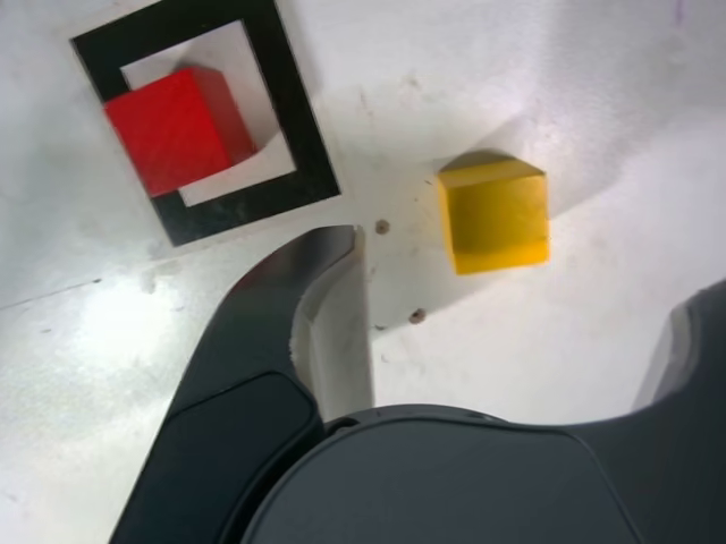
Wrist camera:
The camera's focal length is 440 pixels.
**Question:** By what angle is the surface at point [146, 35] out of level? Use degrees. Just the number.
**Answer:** 0

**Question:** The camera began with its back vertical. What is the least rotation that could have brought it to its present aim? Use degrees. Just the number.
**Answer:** 67

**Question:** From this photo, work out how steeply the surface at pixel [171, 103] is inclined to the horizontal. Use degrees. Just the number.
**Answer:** 1

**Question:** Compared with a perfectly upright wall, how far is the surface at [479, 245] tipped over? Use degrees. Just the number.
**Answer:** 87

